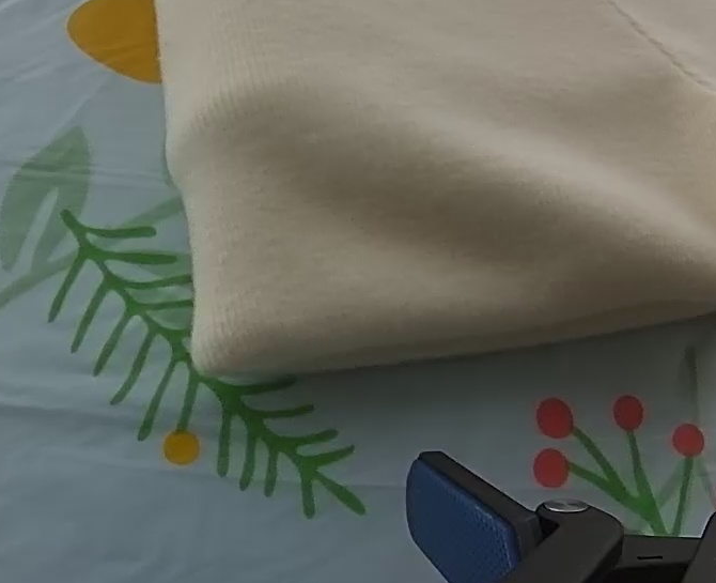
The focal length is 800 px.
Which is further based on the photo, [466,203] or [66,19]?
[66,19]

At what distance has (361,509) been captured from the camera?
0.692 ft

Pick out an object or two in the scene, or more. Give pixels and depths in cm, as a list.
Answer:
- folded cream garment (441, 78): 22.1 cm

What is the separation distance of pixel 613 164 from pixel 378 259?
0.08m

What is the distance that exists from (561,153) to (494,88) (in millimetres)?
27

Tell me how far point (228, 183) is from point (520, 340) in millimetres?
95

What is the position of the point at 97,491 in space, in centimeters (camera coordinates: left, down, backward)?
(6.7, 5.3, -19.8)

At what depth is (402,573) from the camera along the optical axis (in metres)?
0.20

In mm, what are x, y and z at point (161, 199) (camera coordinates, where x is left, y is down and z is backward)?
(61, -29, -243)

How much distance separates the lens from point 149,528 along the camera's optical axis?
0.645 ft

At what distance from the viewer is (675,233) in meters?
0.22

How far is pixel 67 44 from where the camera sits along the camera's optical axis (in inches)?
10.48

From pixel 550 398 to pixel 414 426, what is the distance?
4.5 centimetres

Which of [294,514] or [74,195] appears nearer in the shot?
[294,514]

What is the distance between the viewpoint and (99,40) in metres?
0.27

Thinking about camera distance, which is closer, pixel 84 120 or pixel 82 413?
pixel 82 413

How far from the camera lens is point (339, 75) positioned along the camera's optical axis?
20.9cm

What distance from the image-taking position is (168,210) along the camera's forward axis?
242 mm
